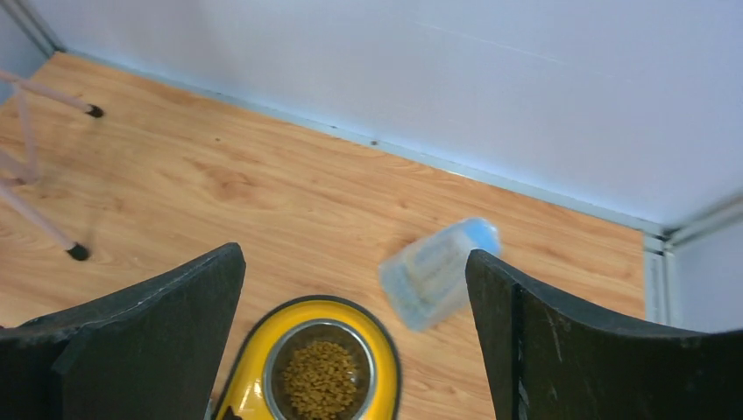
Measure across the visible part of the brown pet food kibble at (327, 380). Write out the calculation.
Physical size ≈ 8.4 cm
Edge pixels: (284, 382), (352, 379)
Size in pixels = √((352 − 284)² + (382 − 379)²) = 68 px
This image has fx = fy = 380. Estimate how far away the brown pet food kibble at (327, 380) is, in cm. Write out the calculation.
Depth = focal length × physical size / size in pixels = 380 × 8.4 / 68 = 46.9 cm
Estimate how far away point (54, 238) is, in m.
0.494
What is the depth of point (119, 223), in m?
0.560
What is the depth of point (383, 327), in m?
0.521
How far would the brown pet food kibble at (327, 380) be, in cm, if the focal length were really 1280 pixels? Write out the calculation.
Depth = focal length × physical size / size in pixels = 1280 × 8.4 / 68 = 158.1 cm
